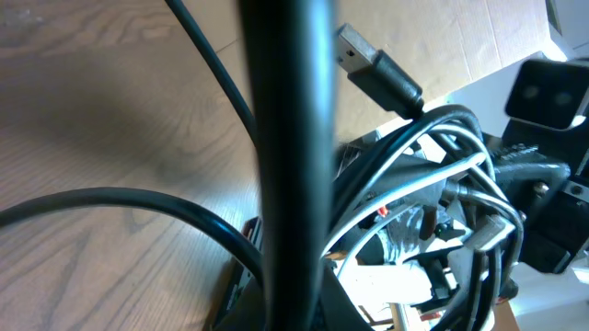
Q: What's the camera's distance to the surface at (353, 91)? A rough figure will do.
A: 83 centimetres
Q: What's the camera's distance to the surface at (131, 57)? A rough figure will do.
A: 49 centimetres
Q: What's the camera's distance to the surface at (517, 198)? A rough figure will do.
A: 20 centimetres
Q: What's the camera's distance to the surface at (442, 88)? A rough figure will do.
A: 82 centimetres
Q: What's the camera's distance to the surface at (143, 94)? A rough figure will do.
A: 47 centimetres
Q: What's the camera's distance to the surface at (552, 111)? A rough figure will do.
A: 19 centimetres
